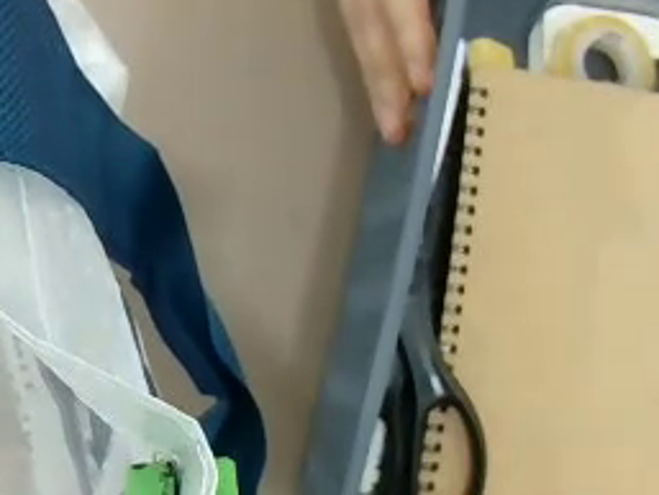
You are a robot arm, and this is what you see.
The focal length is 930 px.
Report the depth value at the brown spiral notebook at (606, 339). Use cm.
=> 38.0
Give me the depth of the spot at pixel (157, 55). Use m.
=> 0.407
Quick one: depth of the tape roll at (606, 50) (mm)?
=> 411
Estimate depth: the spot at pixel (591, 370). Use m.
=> 0.378
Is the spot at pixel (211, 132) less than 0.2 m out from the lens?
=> nope
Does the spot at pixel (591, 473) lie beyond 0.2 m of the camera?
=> yep
